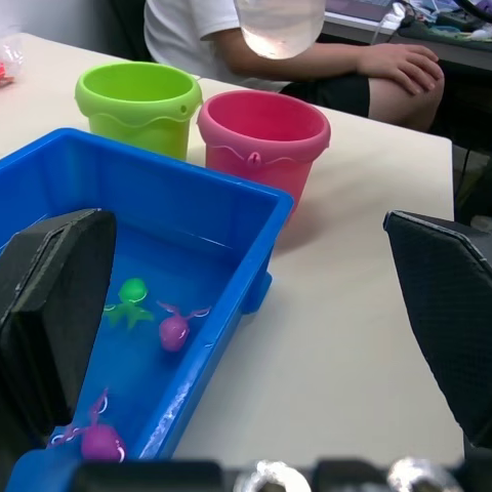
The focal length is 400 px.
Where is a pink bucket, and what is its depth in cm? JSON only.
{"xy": [250, 144], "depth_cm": 30.1}
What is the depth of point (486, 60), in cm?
101.7
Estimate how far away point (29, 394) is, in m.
0.061
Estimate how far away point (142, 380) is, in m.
0.232
